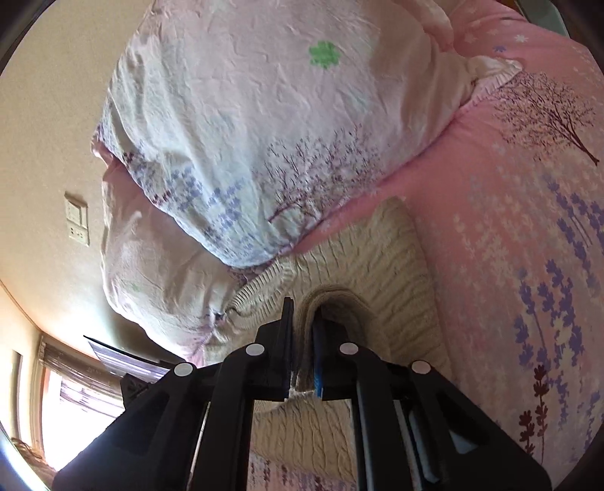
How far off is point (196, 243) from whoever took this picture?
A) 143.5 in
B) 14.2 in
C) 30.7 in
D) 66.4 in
B) 14.2 in
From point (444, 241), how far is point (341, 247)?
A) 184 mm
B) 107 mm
B) 107 mm
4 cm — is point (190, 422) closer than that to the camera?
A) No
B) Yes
A) No
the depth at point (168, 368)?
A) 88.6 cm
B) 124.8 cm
A) 88.6 cm
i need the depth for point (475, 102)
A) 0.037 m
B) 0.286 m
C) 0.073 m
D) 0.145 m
D) 0.145 m
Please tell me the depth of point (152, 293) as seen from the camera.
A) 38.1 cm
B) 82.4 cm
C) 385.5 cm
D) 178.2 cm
A) 38.1 cm
